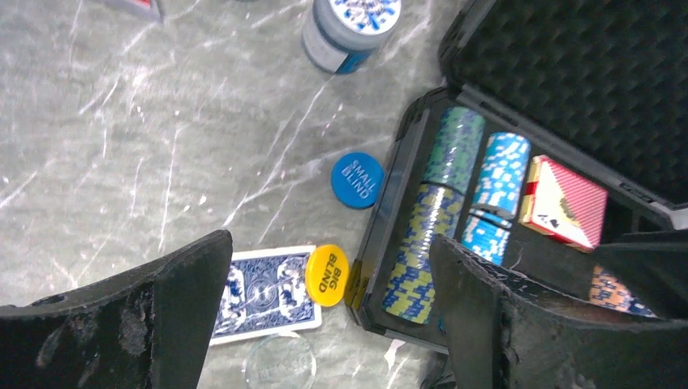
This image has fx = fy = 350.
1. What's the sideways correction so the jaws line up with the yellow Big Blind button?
From here, 0.7 centimetres left.
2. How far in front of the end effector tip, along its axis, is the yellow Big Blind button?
5.8 centimetres ahead.
